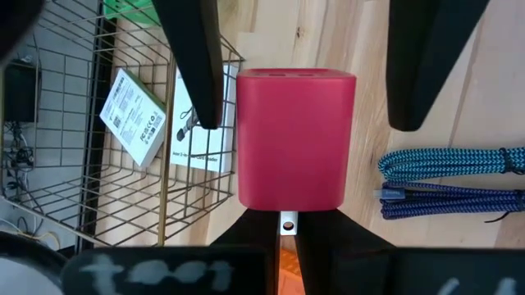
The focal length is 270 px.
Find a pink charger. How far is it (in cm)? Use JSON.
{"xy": [294, 101], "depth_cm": 6.8}
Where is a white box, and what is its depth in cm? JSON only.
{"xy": [134, 114], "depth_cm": 35.7}
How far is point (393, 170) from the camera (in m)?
0.22
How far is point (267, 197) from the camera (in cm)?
7.8
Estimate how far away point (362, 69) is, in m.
0.24
